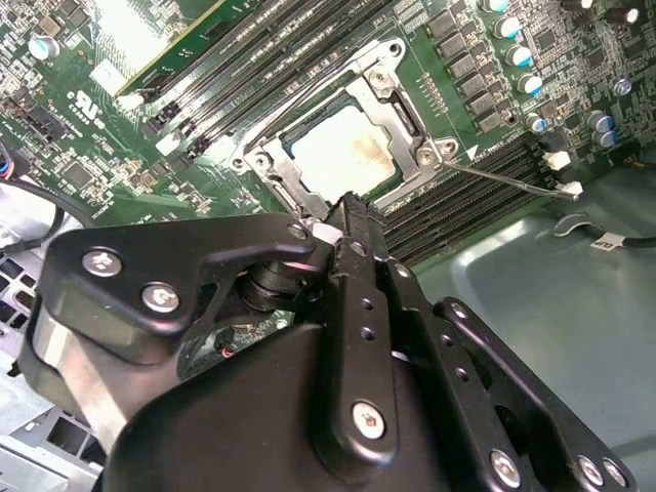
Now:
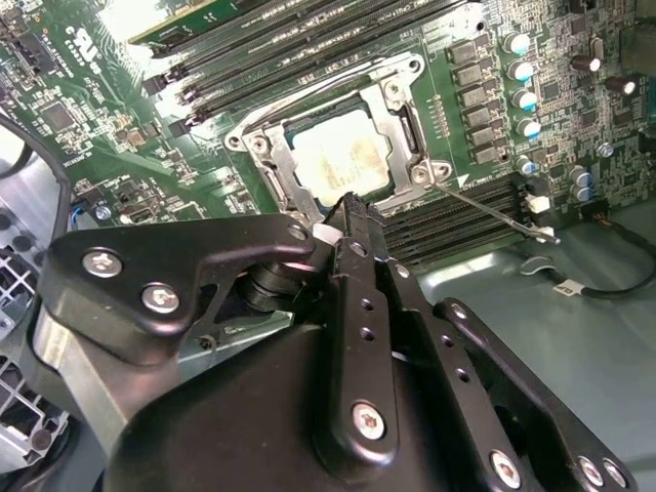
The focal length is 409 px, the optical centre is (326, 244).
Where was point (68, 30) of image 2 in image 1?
[69, 95]
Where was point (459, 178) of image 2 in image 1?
[469, 151]
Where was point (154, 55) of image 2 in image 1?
[145, 100]
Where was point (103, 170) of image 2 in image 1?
[127, 215]
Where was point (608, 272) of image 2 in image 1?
[650, 217]
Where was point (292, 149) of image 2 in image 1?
[293, 158]
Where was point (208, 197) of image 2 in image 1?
hidden
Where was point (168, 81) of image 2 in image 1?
[163, 121]
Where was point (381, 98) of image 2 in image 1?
[369, 90]
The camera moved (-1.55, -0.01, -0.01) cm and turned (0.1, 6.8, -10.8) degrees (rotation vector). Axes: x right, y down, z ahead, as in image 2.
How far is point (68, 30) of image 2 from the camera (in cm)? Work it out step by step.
Same point in image 1: (69, 95)
Lens distortion: small
With the camera's turn undone = (69, 95) rotated by (-0.1, -6.8, 10.8) degrees = (33, 29)
Disparity in x = 33 - 68 = -35 px
Pixels from centre = 33 - 326 = -293 px
Depth = (focal length * move right - pixels from centre * move ahead) / disparity = (409 * (-1.55) - (-293) * (-0.01)) / (-35) = (-633.95 - 2.93) / (-35) = -636.88 / (-35) = 18.2 cm
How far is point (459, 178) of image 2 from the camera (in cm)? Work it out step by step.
Same point in image 1: (469, 151)
Lens distortion: small
With the camera's turn undone = (469, 151) rotated by (-0.1, -6.8, 10.8) degrees = (431, 178)
Disparity in x = 431 - 459 = -28 px
Pixels from centre = 431 - 326 = 105 px
Depth = (focal length * move right - pixels from centre * move ahead) / disparity = (409 * (-1.55) - 105 * (-0.01)) / (-28) = (-633.95 - (-1.05)) / (-28) = -632.9 / (-28) = 22.6 cm
